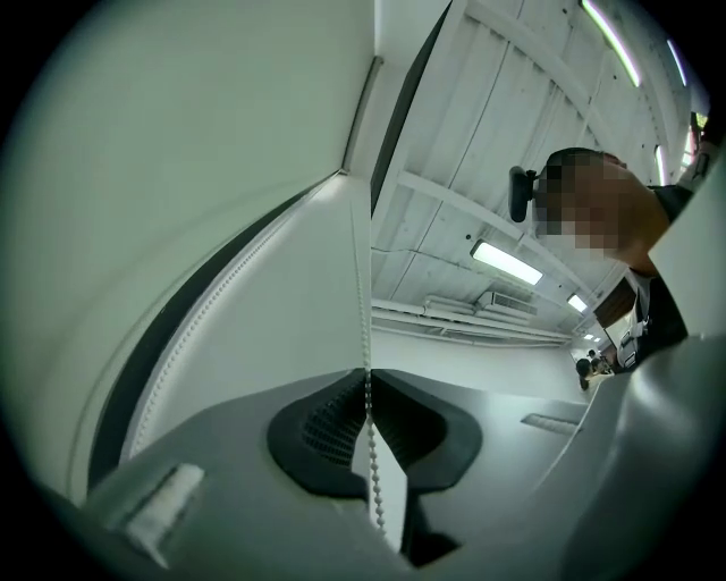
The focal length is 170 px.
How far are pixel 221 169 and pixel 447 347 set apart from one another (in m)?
2.541

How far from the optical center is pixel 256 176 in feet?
0.708

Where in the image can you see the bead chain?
(368,395)

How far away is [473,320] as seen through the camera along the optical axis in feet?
6.355

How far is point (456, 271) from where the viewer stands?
182.4 cm

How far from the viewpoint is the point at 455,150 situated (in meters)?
1.033

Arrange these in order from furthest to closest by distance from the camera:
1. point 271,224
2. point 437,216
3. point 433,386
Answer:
point 437,216
point 271,224
point 433,386

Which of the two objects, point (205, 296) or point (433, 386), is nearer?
point (433, 386)

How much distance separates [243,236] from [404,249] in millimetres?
1589

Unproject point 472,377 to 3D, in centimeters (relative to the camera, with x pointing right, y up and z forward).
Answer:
(140.1, -114.0, 185.4)

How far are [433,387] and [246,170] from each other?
1.036 feet

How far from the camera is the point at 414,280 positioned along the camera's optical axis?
6.367 feet

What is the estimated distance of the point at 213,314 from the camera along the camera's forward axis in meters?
0.159

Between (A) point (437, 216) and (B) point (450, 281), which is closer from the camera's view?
(A) point (437, 216)

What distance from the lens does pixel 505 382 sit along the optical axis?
186.2 cm

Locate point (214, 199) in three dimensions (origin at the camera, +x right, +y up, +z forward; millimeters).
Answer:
(-175, 106, 151)

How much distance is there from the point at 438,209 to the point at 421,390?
1.642 meters

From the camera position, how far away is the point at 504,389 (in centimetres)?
178.0
